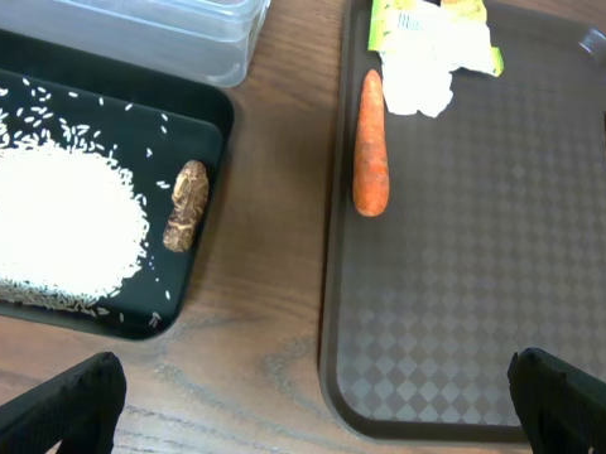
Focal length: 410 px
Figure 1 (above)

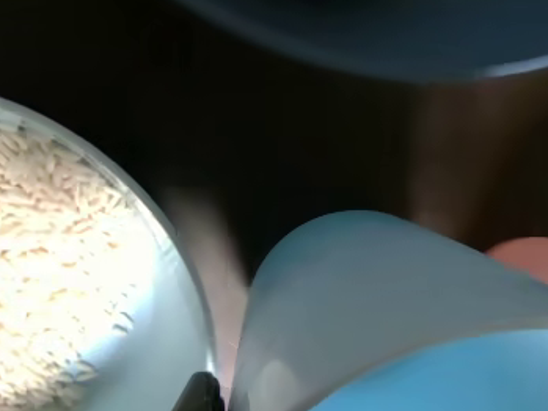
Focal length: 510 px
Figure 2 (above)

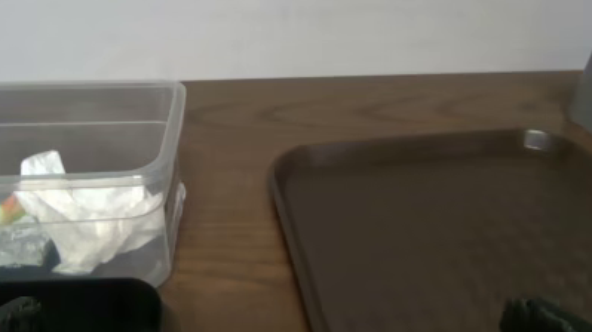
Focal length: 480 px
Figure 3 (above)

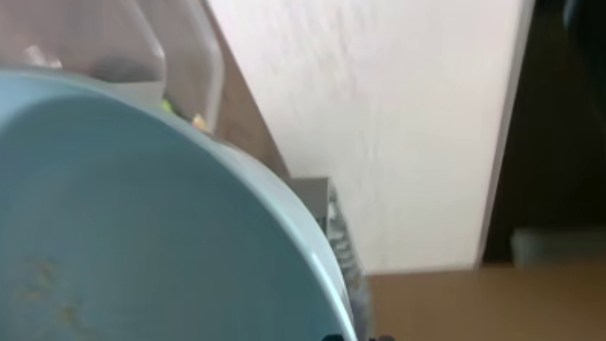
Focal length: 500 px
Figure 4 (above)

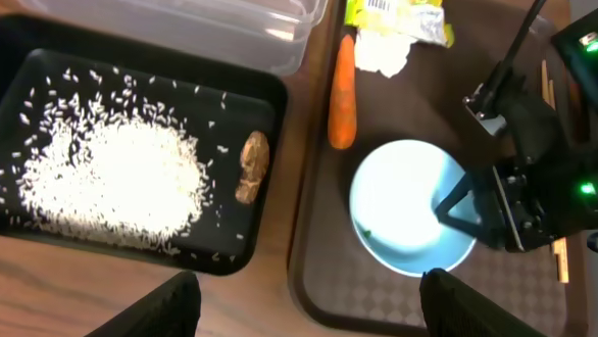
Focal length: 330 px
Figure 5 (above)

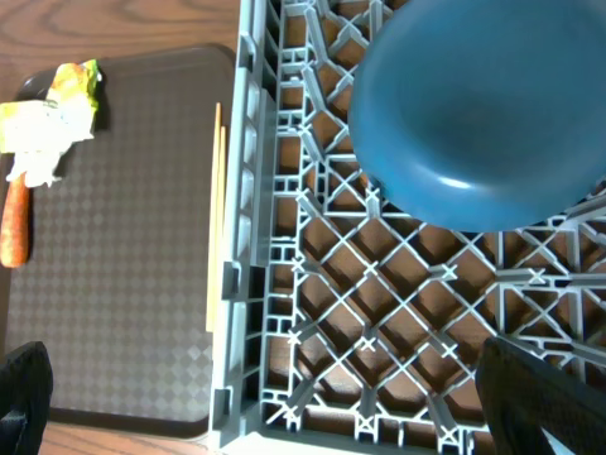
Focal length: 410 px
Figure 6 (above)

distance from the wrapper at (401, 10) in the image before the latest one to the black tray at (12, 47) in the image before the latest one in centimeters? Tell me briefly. 39.4cm
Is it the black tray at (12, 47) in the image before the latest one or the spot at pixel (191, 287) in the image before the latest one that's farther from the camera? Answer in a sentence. The black tray at (12, 47) in the image before the latest one sits farther back.
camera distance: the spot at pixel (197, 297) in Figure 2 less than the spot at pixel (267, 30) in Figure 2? no
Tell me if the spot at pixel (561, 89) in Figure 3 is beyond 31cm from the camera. yes
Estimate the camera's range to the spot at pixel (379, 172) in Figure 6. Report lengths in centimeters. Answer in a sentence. Its depth is about 31.1cm.
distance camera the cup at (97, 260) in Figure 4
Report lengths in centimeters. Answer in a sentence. Its depth is about 14.5cm.
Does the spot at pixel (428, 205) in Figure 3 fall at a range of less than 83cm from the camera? yes
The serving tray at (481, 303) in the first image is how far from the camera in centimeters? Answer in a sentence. I'd say 33.2cm.
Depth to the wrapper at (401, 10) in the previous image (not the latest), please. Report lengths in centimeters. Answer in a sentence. I'd say 35.7cm.
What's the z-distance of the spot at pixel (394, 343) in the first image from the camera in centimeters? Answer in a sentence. It's roughly 31.3cm from the lens.
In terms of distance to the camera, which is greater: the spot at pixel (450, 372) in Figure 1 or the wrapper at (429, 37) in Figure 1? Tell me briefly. The wrapper at (429, 37) in Figure 1, by depth.
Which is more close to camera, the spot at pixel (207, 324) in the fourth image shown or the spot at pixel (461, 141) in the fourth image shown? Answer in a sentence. The spot at pixel (207, 324) in the fourth image shown sits closer.
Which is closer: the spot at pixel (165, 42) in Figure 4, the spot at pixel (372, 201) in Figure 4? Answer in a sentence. Pretty sure it's the spot at pixel (165, 42) in Figure 4.
